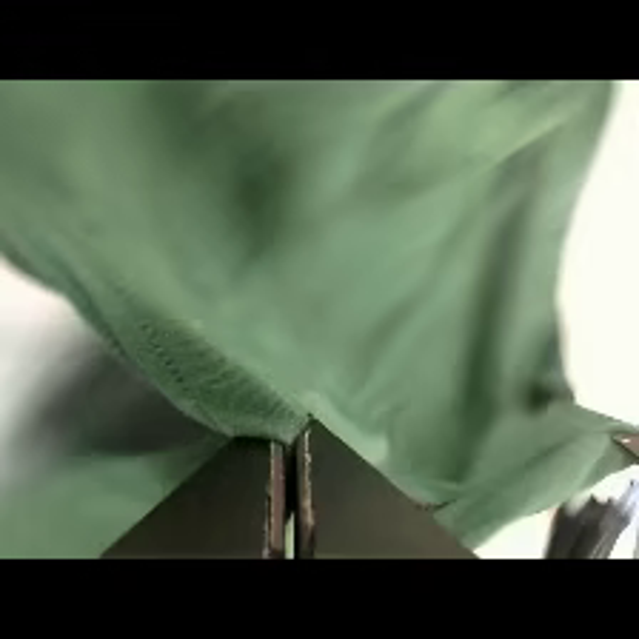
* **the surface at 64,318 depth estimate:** 26.5 cm
